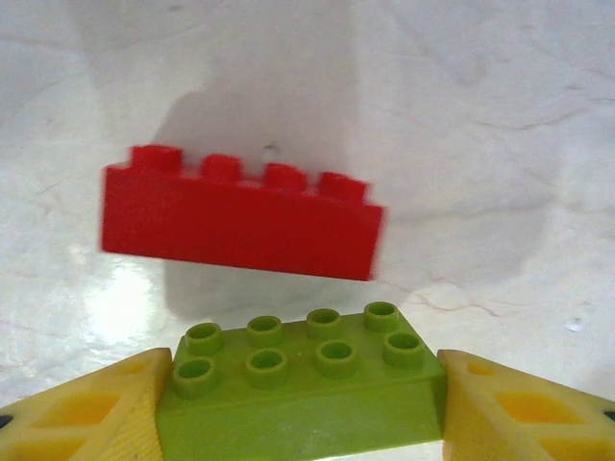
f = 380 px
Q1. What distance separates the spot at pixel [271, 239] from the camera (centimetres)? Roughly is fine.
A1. 9

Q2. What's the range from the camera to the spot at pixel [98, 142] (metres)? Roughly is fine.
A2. 0.10

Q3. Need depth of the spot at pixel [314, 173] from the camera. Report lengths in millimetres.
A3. 116

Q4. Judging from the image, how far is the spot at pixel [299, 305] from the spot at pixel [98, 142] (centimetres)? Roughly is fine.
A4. 8

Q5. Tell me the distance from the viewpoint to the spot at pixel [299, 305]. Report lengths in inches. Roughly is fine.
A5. 5

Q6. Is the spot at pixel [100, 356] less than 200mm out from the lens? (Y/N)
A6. Y

